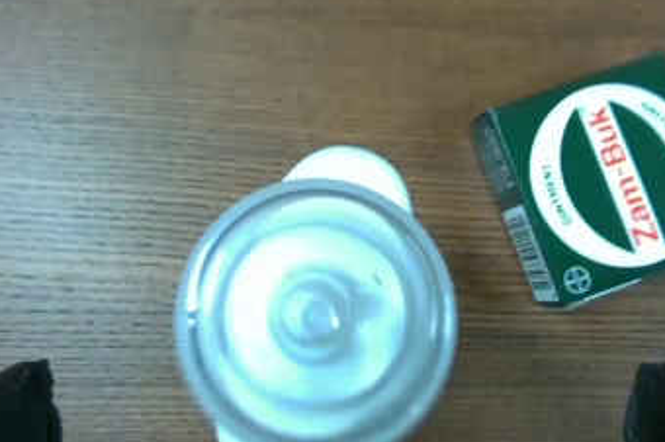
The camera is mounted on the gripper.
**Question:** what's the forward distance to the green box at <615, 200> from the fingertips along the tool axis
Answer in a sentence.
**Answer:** Along the gripper's pointing direction, the green box at <615, 200> lies ahead of the fingertips by 9 centimeters.

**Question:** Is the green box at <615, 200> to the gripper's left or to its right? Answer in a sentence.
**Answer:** To reach the green box at <615, 200>, the hand has to go right.

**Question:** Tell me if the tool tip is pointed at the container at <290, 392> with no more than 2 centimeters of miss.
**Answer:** Yep.

